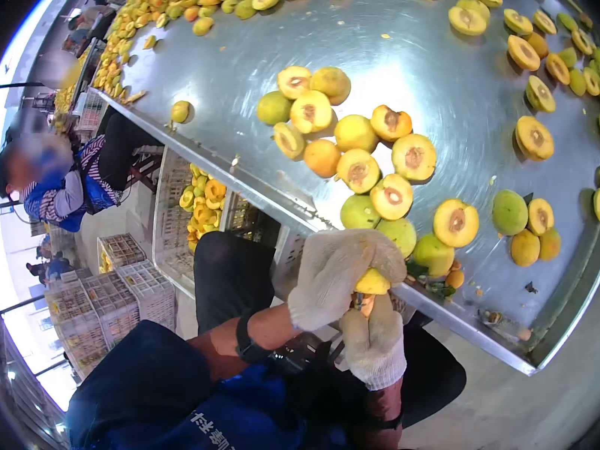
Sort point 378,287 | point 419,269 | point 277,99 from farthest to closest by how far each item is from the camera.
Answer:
point 277,99
point 419,269
point 378,287

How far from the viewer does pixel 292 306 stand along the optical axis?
0.774 feet

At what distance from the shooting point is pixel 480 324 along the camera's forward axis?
0.260 meters

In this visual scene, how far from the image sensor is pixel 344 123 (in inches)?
11.75

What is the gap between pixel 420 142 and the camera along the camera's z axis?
0.260 metres

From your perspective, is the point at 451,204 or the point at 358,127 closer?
the point at 451,204

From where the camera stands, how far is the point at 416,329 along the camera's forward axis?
1.756ft

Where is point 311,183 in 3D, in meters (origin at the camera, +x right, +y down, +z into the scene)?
(0.018, -0.067, 0.367)

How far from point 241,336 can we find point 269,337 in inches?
1.56

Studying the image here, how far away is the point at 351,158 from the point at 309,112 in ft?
0.318

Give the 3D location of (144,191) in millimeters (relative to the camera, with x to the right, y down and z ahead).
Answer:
(-1026, -224, 1250)

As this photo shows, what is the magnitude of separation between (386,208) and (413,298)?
0.414 ft

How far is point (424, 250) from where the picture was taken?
0.281 meters

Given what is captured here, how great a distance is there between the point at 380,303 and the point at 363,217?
122mm

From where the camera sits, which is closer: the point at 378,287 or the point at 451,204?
the point at 378,287

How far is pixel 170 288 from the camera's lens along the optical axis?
3.950 feet

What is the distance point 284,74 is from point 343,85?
94 millimetres

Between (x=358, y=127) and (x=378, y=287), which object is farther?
(x=358, y=127)

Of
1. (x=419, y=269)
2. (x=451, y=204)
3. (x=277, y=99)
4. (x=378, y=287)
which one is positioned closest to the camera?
(x=378, y=287)

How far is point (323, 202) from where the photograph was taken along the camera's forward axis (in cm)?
36.6

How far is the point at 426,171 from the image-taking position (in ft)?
0.885

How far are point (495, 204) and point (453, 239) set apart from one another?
99mm

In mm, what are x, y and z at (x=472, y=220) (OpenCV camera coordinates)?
(227, -7, 242)
